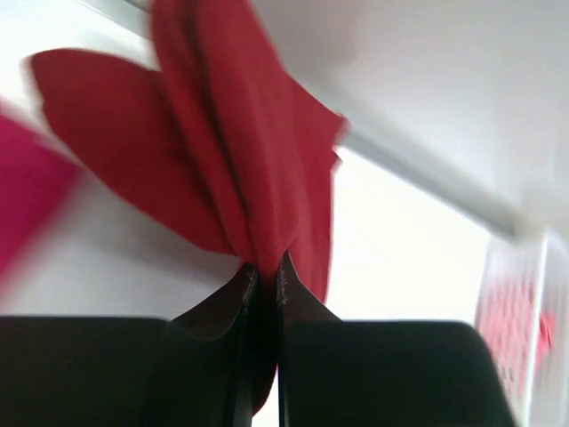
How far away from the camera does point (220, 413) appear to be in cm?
6.1

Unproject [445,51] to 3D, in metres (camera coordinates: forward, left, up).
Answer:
(0.258, -0.120, 0.124)

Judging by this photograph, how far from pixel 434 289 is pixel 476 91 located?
13.62 inches

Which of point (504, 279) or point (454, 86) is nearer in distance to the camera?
point (454, 86)

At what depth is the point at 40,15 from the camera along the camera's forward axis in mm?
220

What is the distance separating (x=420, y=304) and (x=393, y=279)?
85 mm

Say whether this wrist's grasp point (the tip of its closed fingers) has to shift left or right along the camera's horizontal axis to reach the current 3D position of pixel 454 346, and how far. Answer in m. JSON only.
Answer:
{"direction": "right", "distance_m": 0.022}

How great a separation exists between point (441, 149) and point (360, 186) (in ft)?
0.341

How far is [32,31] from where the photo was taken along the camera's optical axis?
0.218 metres

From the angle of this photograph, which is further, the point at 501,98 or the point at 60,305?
the point at 501,98

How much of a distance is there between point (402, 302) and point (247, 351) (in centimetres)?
45.9

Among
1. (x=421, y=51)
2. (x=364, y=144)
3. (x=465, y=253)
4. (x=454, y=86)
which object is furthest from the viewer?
(x=465, y=253)

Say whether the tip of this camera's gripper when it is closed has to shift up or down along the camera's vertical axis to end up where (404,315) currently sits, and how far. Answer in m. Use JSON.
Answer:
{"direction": "down", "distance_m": 0.123}

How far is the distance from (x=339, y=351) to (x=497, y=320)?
0.760 m

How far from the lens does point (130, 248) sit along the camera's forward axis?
257 millimetres

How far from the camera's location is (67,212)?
231 mm

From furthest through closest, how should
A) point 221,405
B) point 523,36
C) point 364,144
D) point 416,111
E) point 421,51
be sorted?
point 364,144
point 416,111
point 421,51
point 523,36
point 221,405

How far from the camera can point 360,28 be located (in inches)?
9.84

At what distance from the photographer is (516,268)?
70.3 cm

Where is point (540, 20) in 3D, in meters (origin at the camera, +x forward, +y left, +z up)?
(0.218, -0.161, 0.123)

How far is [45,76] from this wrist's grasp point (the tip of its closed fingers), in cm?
15.3

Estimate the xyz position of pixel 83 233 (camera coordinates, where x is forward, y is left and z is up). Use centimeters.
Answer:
(23.7, 13.8, -1.1)

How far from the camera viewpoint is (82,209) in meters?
0.236

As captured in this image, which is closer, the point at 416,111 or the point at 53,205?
the point at 53,205

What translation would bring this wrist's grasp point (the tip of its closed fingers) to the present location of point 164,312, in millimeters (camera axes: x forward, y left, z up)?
(124, 88, -59)

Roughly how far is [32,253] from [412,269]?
455 millimetres

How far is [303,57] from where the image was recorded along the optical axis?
0.294 metres
